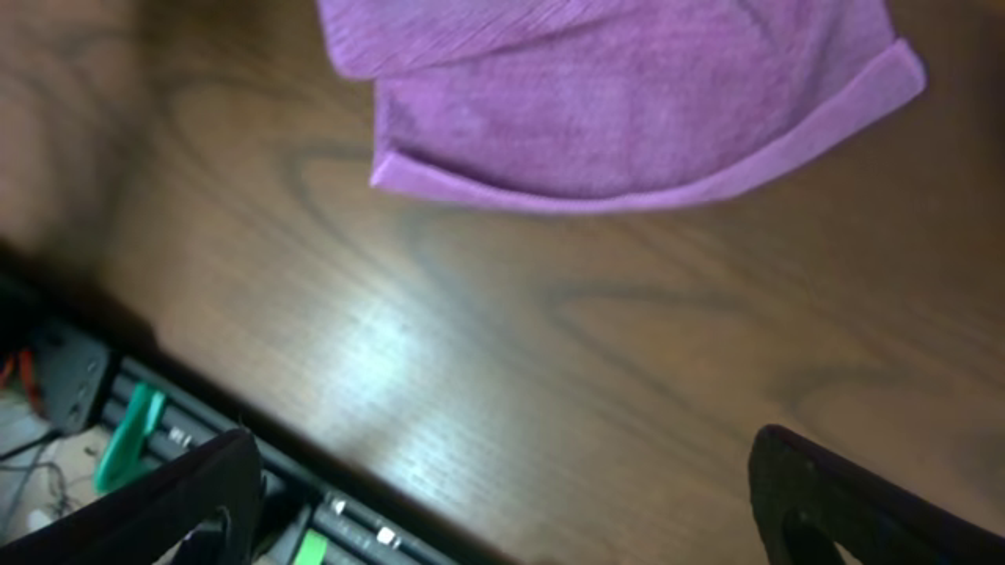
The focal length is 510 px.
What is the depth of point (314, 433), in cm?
33.6
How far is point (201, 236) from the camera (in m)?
0.349
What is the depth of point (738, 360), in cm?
27.8
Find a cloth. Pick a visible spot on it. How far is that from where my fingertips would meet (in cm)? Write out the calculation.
Where the fingertips would meet: at (496, 467), depth ≈ 9.5 cm
Cloth: at (570, 107), depth ≈ 29.1 cm
Ahead = object depth - fingertip depth = 29.1 - 9.5 = 19.6 cm
Right of the fingertips ≈ 4.2 cm
Down from the fingertips ≈ -13.4 cm
Straight-line distance = √(ahead² + right² + down²) = √(19.6² + 4.2² + (-13.4)²) = 24.1 cm
